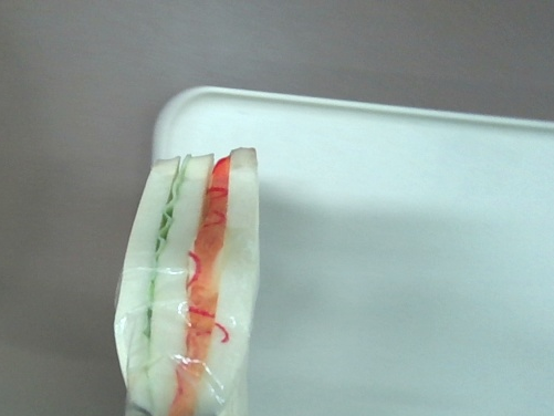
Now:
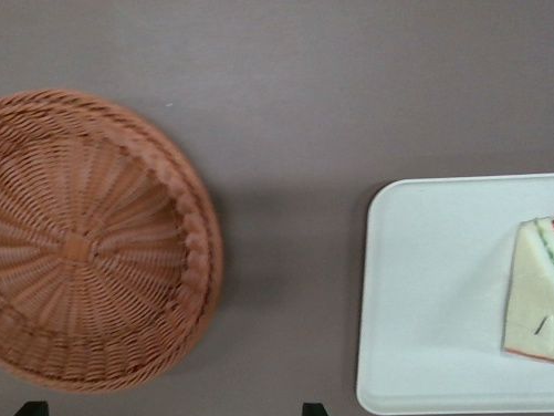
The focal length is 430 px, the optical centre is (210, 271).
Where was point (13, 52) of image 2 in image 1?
out of view
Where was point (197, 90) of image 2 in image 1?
out of view
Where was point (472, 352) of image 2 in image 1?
[306, 367]
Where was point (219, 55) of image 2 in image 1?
out of view
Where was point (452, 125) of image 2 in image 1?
[289, 15]
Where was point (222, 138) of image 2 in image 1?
out of view
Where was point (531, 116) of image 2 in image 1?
[404, 19]
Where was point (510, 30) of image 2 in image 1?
out of view
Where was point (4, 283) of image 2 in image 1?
out of view
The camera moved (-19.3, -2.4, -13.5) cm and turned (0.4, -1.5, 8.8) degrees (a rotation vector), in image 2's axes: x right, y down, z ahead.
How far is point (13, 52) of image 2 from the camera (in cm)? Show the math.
Same point in image 1: out of view, so can't triangulate
Estimated depth ≈ 39.2 cm
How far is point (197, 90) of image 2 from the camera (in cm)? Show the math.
Same point in image 1: out of view, so can't triangulate
Estimated depth ≈ 39.4 cm
